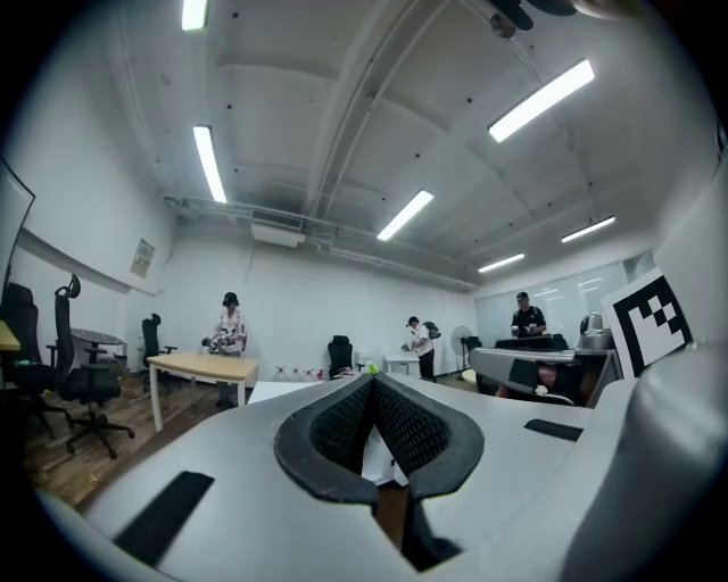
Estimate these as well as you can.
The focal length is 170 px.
[INFO] nearer item, pixel <314, 322> vs pixel <395, 305>: pixel <314, 322>
[INFO] line length pixel <314, 322> to pixel <230, 157> (m): 3.25
[INFO] depth to pixel <302, 333> (m): 3.24
[INFO] depth order pixel <242, 362> vs pixel <380, 154> - farther: pixel <380, 154>
[INFO] pixel <230, 157> depth (from camera) (m): 1.76
